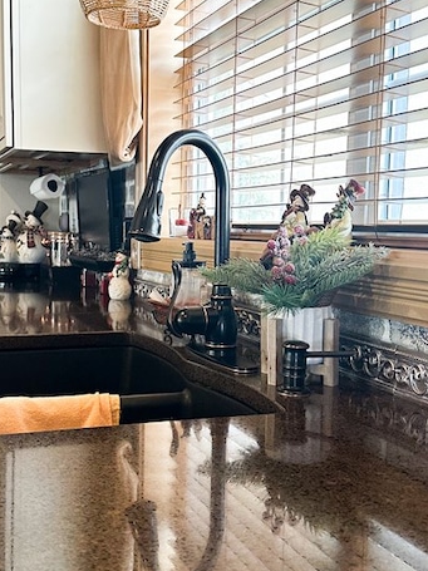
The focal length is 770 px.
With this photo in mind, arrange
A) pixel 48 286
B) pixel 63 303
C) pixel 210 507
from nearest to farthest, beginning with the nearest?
pixel 210 507 < pixel 63 303 < pixel 48 286

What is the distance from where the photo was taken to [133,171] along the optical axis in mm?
2622

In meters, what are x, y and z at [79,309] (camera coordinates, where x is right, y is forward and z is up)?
(-0.40, 2.26, -0.07)

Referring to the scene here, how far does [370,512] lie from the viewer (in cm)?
68

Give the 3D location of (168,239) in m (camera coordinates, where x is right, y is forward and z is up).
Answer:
(-0.14, 2.30, 0.14)

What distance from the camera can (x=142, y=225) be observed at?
1376 millimetres

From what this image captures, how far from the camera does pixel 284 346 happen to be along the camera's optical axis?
1181 millimetres

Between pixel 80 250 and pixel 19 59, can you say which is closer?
pixel 19 59

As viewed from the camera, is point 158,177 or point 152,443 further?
point 158,177

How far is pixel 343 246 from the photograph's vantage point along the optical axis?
1181 millimetres

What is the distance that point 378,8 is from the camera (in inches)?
55.6

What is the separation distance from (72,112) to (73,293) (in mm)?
662

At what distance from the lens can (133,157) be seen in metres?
2.55

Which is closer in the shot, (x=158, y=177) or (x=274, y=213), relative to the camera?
(x=158, y=177)

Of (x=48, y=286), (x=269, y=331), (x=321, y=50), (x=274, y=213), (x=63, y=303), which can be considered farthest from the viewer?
(x=48, y=286)

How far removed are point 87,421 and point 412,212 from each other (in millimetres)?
681

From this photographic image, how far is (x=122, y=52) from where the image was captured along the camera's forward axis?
240cm

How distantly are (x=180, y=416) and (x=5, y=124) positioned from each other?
1504mm

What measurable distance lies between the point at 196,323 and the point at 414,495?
0.76 meters

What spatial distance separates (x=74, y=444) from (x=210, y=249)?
1.14m

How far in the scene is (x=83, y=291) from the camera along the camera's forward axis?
2756 millimetres

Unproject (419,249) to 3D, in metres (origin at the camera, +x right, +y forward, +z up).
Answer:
(0.33, 1.25, 0.06)

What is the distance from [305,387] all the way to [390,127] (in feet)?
1.82
